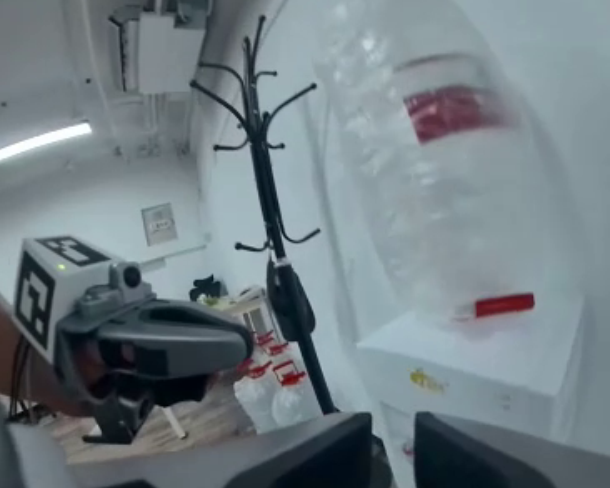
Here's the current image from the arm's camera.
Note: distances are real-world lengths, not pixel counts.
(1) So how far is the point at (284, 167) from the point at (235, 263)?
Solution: Around 1734 millimetres.
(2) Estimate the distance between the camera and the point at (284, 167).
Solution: Estimated at 1189 millimetres.
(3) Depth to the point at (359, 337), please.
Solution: Roughly 896 millimetres.
